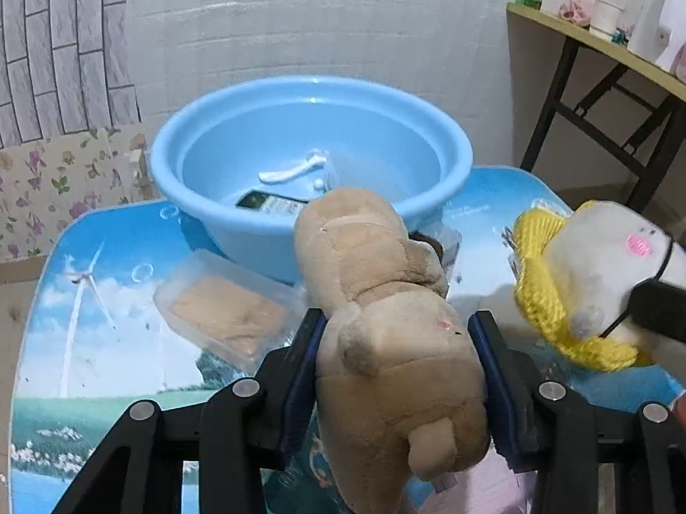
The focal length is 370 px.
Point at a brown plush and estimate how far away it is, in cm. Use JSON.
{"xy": [402, 391], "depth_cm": 8.0}
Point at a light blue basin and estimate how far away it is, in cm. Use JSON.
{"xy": [389, 141], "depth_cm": 36.7}
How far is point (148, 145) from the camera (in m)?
0.701
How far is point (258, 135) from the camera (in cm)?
34.9
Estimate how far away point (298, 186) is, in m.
0.365
